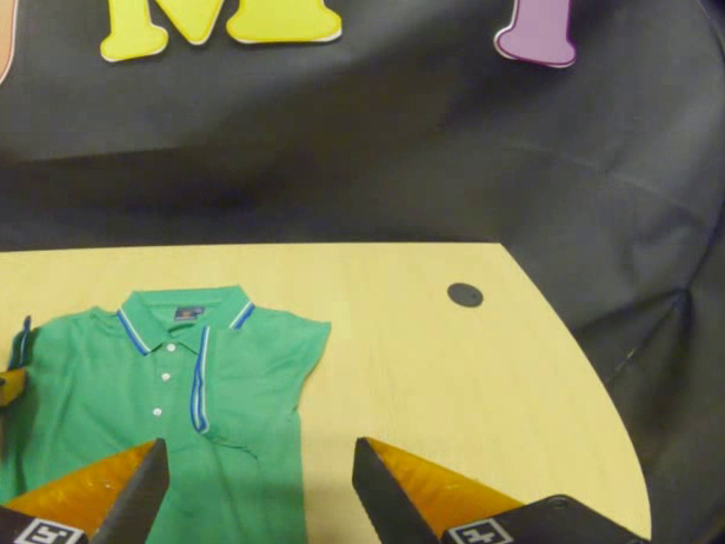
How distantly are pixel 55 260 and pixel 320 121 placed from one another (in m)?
0.502

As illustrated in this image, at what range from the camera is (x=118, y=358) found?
0.338 metres

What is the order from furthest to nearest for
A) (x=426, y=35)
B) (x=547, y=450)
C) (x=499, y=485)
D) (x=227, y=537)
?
(x=426, y=35) > (x=547, y=450) > (x=499, y=485) > (x=227, y=537)

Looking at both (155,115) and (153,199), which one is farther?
(153,199)

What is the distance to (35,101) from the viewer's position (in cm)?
36.3

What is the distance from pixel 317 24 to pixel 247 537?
24.84 inches

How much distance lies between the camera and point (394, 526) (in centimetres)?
9.5

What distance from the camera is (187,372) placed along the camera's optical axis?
0.348m

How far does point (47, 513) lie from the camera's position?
5.5 cm

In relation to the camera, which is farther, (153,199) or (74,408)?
(153,199)

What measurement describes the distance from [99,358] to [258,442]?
0.210 meters

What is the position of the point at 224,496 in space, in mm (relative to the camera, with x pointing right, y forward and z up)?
(-100, 245, -212)

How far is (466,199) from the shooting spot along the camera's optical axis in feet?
2.018

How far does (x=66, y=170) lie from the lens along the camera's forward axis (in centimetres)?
45.8

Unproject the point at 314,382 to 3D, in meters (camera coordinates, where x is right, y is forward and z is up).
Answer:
(-0.046, 0.376, -0.130)

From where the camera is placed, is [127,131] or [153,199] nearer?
[127,131]

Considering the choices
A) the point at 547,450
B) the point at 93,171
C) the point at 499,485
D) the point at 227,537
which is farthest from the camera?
the point at 93,171

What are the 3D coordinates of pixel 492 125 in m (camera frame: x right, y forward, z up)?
(0.214, 0.518, 0.249)

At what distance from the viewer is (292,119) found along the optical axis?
1.599 feet

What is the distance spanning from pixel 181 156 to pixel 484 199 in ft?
1.630

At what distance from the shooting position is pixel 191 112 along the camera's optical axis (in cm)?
45.2

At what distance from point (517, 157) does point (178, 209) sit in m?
0.569

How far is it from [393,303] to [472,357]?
5.32 inches
